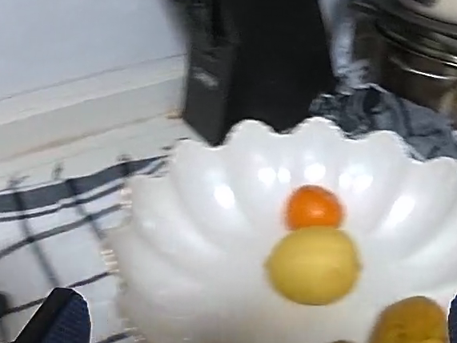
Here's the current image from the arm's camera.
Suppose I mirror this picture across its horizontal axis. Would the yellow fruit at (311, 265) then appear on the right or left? Right
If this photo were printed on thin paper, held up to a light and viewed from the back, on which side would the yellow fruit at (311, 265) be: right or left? Left
